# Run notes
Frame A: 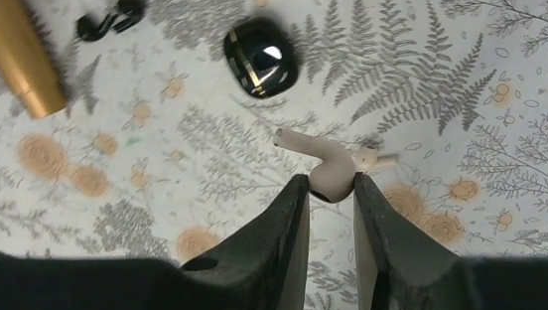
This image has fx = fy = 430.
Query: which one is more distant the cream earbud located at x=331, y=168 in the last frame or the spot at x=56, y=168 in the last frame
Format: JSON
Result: {"answer": "spot at x=56, y=168 in the last frame"}
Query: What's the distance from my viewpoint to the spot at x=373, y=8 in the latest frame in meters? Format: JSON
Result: {"answer_m": 0.280}
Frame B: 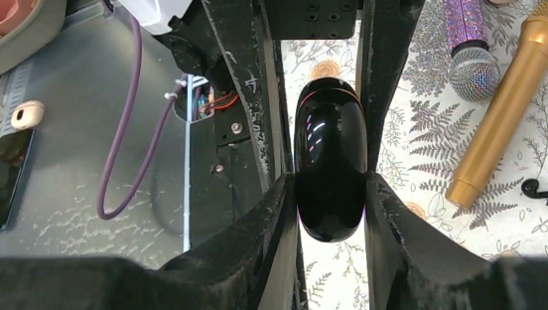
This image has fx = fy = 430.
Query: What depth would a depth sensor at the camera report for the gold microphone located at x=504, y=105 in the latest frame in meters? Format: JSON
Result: {"answer_m": 0.386}
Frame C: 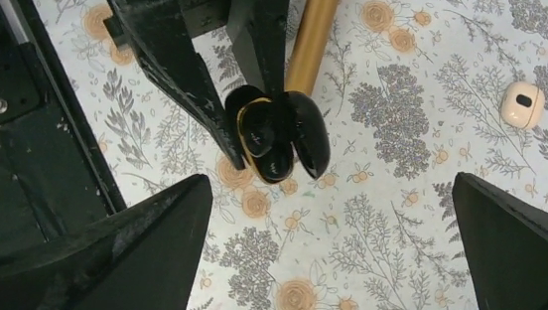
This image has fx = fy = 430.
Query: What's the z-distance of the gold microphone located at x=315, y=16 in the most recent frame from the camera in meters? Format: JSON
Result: {"answer_m": 0.449}
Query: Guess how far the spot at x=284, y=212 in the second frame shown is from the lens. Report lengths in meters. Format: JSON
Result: {"answer_m": 0.109}
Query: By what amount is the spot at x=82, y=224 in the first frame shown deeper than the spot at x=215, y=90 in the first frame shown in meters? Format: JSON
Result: {"answer_m": 0.073}
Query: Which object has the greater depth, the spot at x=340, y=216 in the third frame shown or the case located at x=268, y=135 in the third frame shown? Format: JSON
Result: {"answer": "spot at x=340, y=216 in the third frame shown"}
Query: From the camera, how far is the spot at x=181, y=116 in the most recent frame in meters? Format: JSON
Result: {"answer_m": 0.469}
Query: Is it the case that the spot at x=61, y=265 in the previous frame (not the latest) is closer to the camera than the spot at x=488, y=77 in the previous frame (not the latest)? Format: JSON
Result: {"answer": true}
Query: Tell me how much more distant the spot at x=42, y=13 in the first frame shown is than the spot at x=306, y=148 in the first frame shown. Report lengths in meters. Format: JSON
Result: {"answer_m": 0.180}
